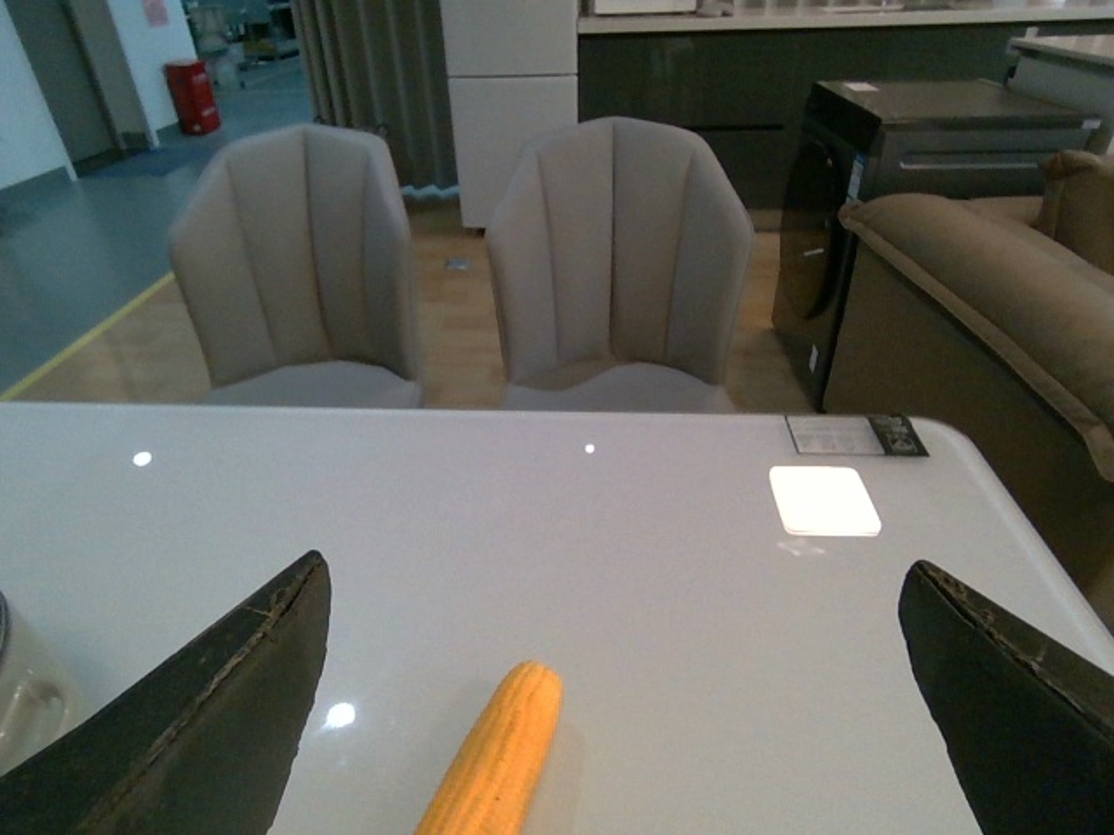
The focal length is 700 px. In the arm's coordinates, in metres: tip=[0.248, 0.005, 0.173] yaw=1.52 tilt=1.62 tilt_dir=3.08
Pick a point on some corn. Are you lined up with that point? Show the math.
Corn: at (495, 752)
Where the gripper would land if it went straight down: below the image
Error right in the image ≈ -0.050 m
Error up in the image ≈ 0.183 m
Image right, in the arm's axes = (cos(yaw), sin(yaw)) = (cos(1.52), sin(1.52)) = (0.051, 0.999)
Image up, in the arm's axes = (-sin(yaw), cos(yaw)) = (-0.999, 0.051)
Move = error right * image right + error up * image up = -0.050 * (0.051, 0.999) + 0.183 * (-0.999, 0.051) = (-0.185, -0.041) m
Goal = tip + move = (0.248, 0.005) + (-0.185, -0.041) = (0.063, -0.036) m
Distance to move = sqrt((-0.185)^2 + (-0.041)^2) = 0.189 m
Lined up (within 0.02 m)? 0.189 >= 0.02, so no
